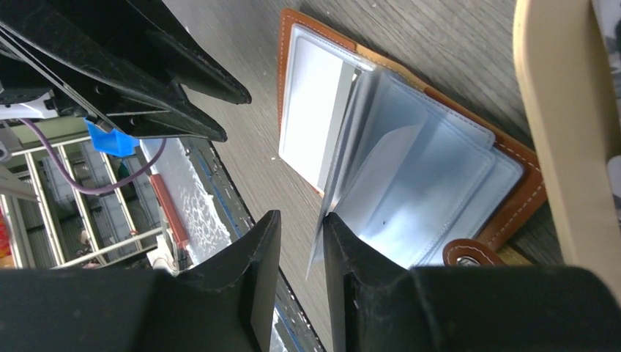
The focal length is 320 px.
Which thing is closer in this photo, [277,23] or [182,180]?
[277,23]

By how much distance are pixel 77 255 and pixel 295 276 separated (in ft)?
13.710

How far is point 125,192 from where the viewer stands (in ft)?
13.404

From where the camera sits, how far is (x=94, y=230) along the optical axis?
144.65 inches

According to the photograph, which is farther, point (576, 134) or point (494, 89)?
point (494, 89)

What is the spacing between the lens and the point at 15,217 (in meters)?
3.507

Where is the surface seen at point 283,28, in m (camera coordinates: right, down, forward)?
(-0.013, -0.087, 0.182)

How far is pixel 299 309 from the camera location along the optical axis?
34.1 cm

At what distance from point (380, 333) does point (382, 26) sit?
0.436 feet

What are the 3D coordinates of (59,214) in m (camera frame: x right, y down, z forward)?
(-2.892, 0.404, 3.667)

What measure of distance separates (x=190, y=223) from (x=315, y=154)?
57.1 cm

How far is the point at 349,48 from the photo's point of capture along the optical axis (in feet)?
0.496

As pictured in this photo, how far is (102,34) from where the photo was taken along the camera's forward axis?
0.186 meters

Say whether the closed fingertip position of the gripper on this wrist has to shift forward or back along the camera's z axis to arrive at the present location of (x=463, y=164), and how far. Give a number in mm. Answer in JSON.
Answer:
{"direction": "back", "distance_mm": 29}

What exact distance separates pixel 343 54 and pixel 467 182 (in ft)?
0.270

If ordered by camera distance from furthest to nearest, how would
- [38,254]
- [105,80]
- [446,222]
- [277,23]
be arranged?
[38,254]
[277,23]
[105,80]
[446,222]

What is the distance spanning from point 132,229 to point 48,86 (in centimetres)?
404.0

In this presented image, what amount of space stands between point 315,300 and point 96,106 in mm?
236

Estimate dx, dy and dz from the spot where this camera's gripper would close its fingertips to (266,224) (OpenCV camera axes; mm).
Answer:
(-13, -1, -28)

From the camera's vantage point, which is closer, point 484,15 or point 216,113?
point 484,15

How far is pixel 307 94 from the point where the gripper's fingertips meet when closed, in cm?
7.6

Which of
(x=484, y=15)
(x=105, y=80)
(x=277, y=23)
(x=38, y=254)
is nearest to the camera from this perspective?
(x=484, y=15)

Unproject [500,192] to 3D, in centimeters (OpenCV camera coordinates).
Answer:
(6.9, 0.4, 11.1)

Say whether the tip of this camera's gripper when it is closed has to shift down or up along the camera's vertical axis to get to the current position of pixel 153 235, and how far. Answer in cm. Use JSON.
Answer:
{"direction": "down", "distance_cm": 64.5}

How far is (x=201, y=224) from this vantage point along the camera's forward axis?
23.43 inches

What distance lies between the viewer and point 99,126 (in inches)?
8.32

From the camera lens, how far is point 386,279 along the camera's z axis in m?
0.072
